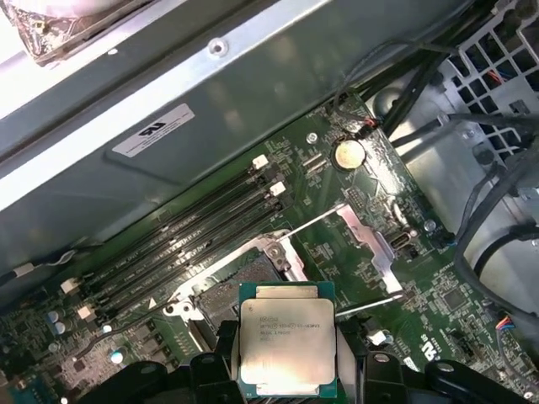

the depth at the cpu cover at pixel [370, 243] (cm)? ~22.9 cm
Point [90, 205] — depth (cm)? ~15.6 cm
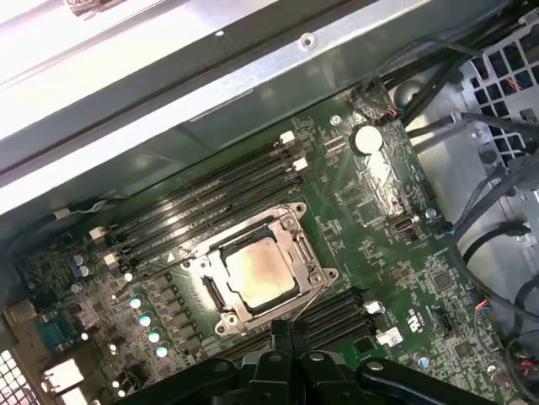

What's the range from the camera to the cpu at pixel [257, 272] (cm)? ~24.3 cm
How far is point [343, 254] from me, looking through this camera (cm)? ~25.2 cm
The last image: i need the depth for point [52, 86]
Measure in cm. ~26.2 cm
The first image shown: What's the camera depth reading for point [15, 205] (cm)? ~8.5 cm
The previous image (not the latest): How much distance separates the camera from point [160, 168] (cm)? ~16.4 cm
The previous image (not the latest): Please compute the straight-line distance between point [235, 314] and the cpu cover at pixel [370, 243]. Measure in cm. ~10.3 cm
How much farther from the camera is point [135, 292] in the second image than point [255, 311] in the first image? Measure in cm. 9.7 cm
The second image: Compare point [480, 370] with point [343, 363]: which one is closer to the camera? Point [343, 363]
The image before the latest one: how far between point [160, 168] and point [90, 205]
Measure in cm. ~3.6 cm
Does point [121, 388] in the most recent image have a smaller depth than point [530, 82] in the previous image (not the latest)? No
